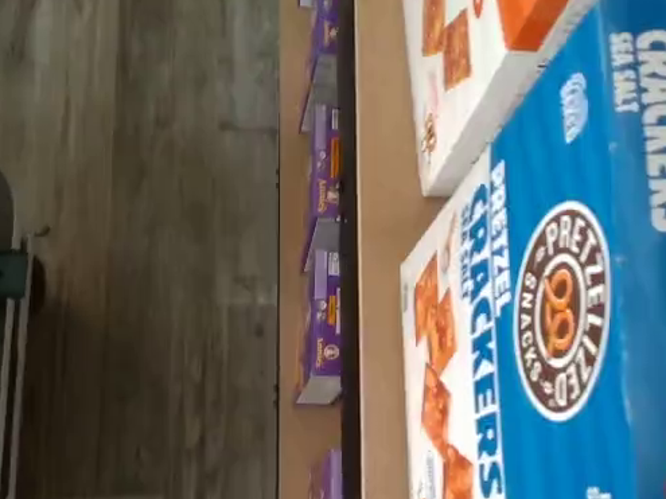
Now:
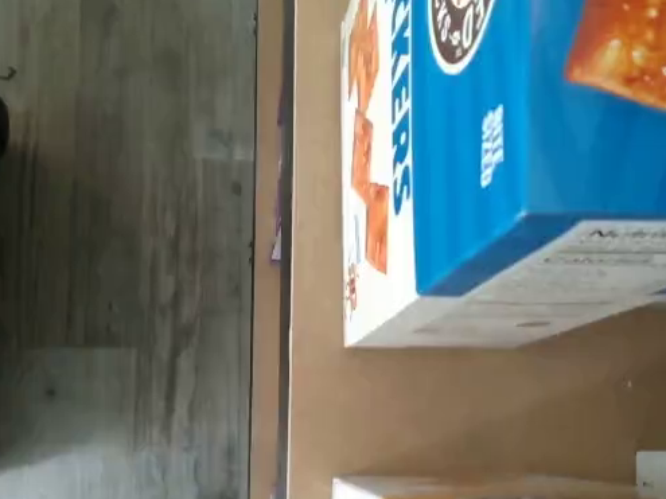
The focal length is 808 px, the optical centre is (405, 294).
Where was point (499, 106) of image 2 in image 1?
[607, 493]
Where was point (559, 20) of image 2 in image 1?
[657, 448]
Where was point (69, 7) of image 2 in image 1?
[102, 166]
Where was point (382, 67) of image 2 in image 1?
[461, 352]
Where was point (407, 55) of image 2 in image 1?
[491, 364]
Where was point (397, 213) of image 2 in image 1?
[485, 496]
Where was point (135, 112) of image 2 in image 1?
[163, 262]
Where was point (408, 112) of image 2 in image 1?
[495, 415]
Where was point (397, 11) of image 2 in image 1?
[478, 317]
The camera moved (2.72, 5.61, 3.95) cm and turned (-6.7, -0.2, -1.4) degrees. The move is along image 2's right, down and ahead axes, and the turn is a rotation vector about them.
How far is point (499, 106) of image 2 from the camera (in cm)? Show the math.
In image 1: (607, 493)
Lens distortion: small
Without the rotation = (607, 493) rotated by (6.7, 0.2, 1.4) degrees = (602, 400)
Parallax in y = 400 - 106 = 294 px
Pixels from centre = 400 - 294 = 106 px
Depth = (focal length · move down - pixels from centre · move ahead) / parallax = (808 · 5.61 - 106 · 3.95) / 294 = (4532.88 - 418.7) / 294 = 4114.18 / 294 = 14.0 cm
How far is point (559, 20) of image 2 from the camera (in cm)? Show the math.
In image 1: (657, 448)
Lens distortion: small
Without the rotation = (657, 448) rotated by (6.7, 0.2, 1.4) degrees = (653, 358)
Parallax in y = 358 - 20 = 338 px
Pixels from centre = 358 - 294 = 64 px
Depth = (focal length · move down - pixels from centre · move ahead) / parallax = (808 · 5.61 - 64 · 3.95) / 338 = (4532.88 - 252.8) / 338 = 4280.08 / 338 = 12.7 cm
